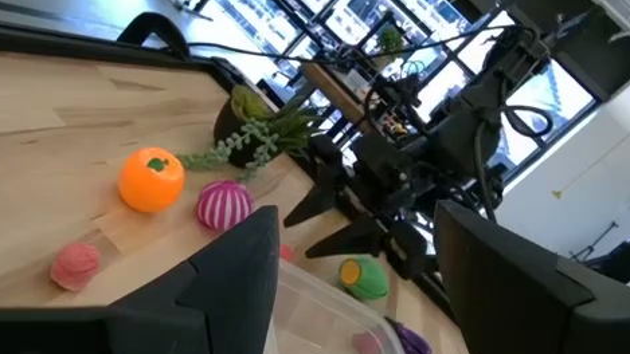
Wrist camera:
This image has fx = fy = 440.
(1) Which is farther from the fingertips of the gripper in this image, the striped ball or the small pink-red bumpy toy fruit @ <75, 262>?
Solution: The striped ball
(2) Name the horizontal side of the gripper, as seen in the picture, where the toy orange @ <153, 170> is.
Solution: Left
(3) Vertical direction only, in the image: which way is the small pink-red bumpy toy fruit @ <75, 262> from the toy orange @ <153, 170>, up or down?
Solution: Down
